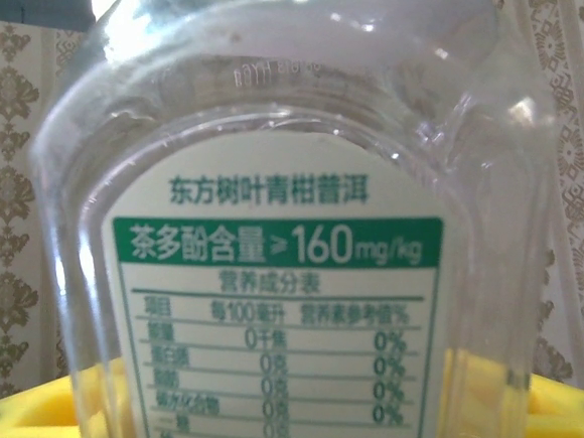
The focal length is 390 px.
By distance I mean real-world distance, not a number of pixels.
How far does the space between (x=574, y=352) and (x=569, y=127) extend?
26.5 centimetres

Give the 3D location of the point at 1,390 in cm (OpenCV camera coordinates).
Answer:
(-35.4, 20.9, 46.8)

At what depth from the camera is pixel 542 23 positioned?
489mm

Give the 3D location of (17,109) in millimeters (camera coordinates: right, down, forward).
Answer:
(-373, -149, 521)

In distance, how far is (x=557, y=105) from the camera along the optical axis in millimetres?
472

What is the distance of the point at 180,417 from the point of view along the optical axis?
0.056 m

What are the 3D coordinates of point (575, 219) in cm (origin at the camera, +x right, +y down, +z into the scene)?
(32.9, 0.0, 45.8)

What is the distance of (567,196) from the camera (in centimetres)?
46.5

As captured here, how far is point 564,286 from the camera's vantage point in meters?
0.472

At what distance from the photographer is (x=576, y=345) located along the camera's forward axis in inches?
18.13

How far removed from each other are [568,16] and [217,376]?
0.585 meters

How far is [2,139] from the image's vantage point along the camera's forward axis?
1.668 ft

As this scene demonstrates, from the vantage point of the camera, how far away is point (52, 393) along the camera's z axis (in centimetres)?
6.7

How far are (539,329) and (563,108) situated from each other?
0.274 meters

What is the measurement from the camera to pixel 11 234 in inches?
19.63

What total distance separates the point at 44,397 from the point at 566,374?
0.571 m

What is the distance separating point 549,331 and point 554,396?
517 millimetres

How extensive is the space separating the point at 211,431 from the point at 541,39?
598 mm
